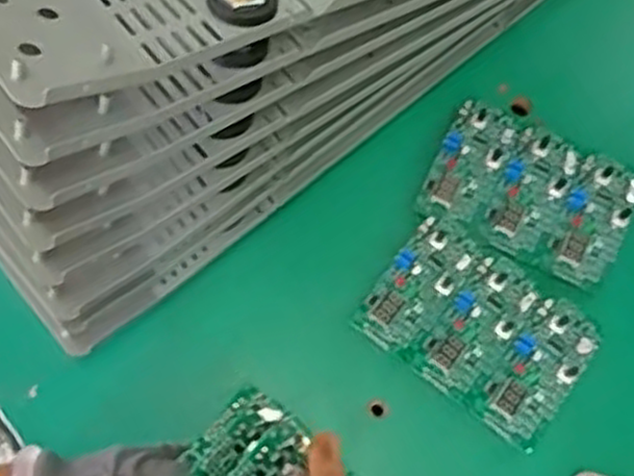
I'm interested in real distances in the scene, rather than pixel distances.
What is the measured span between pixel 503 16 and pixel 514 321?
24.9 centimetres

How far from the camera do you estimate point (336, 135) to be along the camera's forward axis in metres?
0.550

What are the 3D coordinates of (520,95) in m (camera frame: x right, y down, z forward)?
(0.163, -0.115, 0.619)

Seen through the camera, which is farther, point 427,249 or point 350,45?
point 427,249

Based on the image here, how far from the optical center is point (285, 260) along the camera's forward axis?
564 mm

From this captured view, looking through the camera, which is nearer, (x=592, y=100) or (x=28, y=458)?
(x=28, y=458)

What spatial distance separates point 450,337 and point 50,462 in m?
0.266

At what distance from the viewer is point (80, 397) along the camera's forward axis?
21.09 inches

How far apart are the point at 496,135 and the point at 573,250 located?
102mm

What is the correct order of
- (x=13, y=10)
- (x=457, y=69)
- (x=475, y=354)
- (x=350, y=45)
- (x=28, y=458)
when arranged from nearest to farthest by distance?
(x=13, y=10) < (x=28, y=458) < (x=350, y=45) < (x=475, y=354) < (x=457, y=69)

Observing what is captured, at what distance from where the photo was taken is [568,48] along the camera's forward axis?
63.1cm

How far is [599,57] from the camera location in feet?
2.078

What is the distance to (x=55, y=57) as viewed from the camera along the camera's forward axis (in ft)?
1.224

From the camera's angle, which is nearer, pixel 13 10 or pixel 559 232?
pixel 13 10

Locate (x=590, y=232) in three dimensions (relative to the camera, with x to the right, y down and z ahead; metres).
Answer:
(0.200, -0.004, 0.565)

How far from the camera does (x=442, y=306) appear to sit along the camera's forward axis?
0.547m

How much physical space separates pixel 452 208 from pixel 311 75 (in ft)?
0.545

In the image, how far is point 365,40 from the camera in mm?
480

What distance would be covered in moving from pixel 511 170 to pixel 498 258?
2.80 inches

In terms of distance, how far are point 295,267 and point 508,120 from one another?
0.654 feet

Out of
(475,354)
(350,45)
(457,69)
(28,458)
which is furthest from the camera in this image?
(457,69)

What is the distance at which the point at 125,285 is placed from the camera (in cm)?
48.4

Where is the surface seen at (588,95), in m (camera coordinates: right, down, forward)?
(0.222, -0.117, 0.628)
